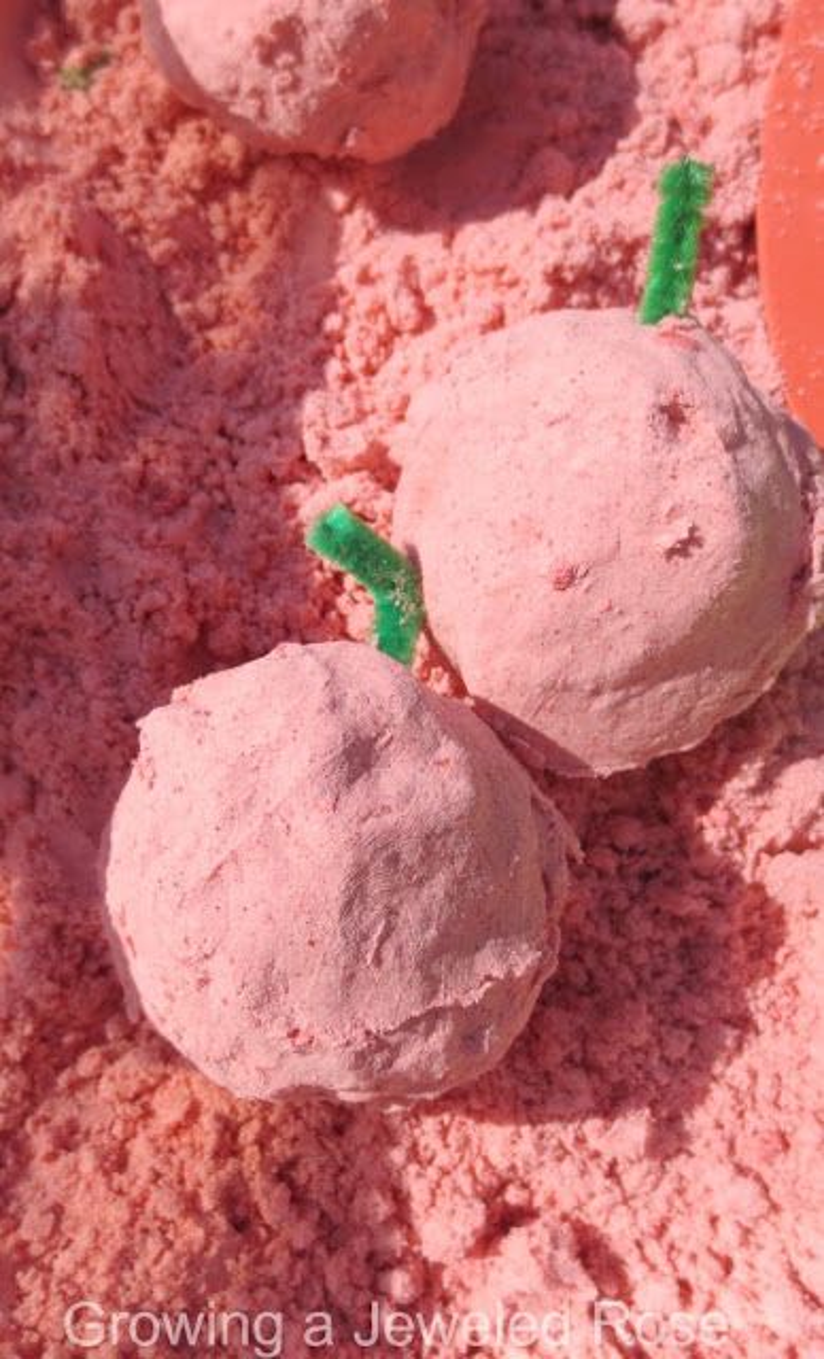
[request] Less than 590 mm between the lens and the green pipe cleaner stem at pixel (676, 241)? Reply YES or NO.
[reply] YES
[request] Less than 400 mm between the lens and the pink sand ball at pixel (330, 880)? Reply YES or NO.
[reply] YES
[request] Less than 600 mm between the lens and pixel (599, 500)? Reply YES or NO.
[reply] YES
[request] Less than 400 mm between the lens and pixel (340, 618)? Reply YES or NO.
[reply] YES
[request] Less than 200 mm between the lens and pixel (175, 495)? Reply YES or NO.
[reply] NO
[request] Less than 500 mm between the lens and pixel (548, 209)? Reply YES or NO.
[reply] YES
